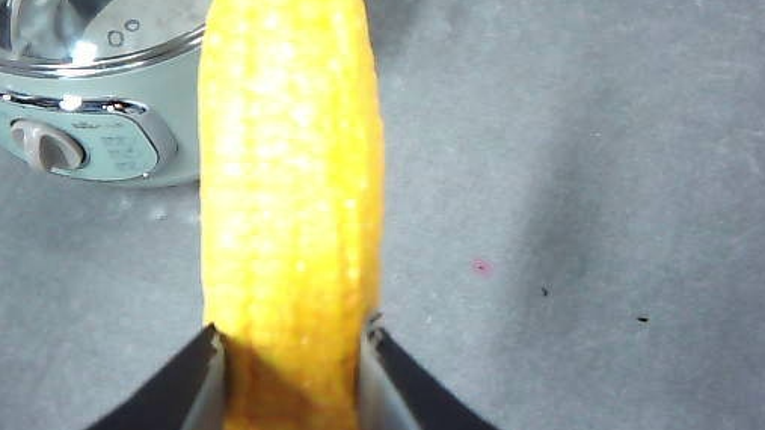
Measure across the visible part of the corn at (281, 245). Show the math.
Real size ≈ 3.2 cm
Endpoints: (203, 247), (379, 243)
Size in pixels = √((379 − 203)² + (247 − 243)²) = 176 px
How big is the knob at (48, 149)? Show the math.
Real size ≈ 3.8 cm
Endpoints: (11, 133), (81, 164)
Size in pixels = √((81 − 11)² + (164 − 133)²) = 77 px
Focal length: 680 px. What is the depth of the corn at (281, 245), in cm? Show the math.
Depth = focal length × real size ÷ size in pixels = 680 × 3.2 ÷ 176 = 12.4 cm
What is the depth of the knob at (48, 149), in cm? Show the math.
Depth = focal length × real size ÷ size in pixels = 680 × 3.8 ÷ 77 = 33.6 cm
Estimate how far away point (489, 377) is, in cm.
37.0
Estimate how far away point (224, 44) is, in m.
0.118
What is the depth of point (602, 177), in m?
0.411
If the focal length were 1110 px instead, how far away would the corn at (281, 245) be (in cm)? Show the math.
Depth = focal length × real size ÷ size in pixels = 1110 × 3.2 ÷ 176 = 20.2 cm
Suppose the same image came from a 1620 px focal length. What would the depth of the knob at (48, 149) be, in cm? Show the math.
Depth = focal length × real size ÷ size in pixels = 1620 × 3.8 ÷ 77 = 79.9 cm
